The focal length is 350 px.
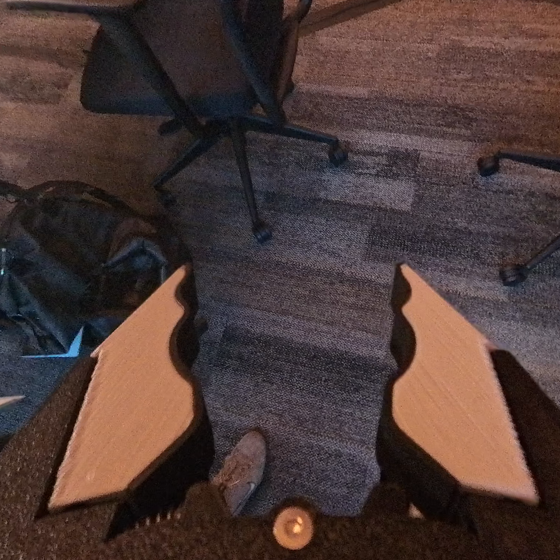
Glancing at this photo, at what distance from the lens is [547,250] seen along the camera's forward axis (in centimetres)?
93.7

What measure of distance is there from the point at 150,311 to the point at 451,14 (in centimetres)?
185.7

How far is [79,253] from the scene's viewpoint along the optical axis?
99.0 cm

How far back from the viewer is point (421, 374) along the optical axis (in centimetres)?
8.1

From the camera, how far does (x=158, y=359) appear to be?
87mm

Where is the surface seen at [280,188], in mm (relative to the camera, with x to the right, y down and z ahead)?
(9, -317, 1282)

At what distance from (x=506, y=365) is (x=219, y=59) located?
938 millimetres

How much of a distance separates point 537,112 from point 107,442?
1607 mm

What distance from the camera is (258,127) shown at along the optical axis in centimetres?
118.8

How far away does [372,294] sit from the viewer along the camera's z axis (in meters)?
1.087

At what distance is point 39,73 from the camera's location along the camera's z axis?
66.89 inches

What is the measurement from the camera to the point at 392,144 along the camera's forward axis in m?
1.273

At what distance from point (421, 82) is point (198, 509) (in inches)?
63.16

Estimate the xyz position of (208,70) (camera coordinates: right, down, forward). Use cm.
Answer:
(-15.7, -46.5, 83.4)

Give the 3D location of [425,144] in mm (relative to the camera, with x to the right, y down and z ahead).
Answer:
(517, -470, 1249)

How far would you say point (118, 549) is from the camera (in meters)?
0.048
